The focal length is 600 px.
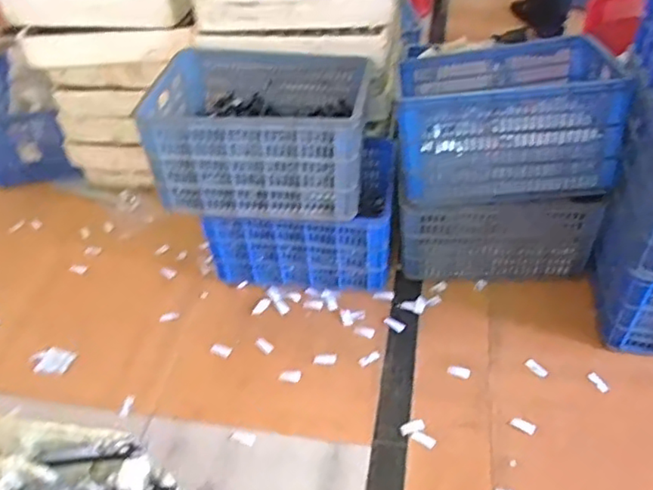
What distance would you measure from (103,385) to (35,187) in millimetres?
763

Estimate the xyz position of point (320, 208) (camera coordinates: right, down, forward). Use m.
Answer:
(-0.014, -0.081, 1.311)

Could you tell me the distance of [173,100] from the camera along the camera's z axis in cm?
142.1

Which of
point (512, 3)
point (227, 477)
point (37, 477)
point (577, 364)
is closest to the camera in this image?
point (37, 477)

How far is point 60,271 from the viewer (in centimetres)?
160.4

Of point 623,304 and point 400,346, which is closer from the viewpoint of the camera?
point 623,304

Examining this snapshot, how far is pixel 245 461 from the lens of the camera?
120.7 centimetres

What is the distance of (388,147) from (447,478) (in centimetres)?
79.8

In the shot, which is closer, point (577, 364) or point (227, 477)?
point (227, 477)

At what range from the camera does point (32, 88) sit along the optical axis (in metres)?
1.88

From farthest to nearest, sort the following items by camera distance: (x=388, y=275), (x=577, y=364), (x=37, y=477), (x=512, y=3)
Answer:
1. (x=512, y=3)
2. (x=388, y=275)
3. (x=577, y=364)
4. (x=37, y=477)

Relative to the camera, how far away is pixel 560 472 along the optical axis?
3.739 ft

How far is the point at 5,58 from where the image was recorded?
192.7 cm

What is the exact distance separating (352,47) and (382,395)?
79.0 cm

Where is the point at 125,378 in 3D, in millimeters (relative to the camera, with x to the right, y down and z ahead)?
(-462, 306, 1368)

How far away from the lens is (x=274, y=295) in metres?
1.49

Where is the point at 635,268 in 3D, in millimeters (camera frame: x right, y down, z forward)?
(601, 46, 1161)

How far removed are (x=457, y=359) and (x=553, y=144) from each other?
50.9cm

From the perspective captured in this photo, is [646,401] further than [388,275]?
No

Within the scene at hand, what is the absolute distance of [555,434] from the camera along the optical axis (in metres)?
1.20

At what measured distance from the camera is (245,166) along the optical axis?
1254 mm

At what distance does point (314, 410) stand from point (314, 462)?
0.451 ft

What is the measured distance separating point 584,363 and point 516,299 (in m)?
0.22
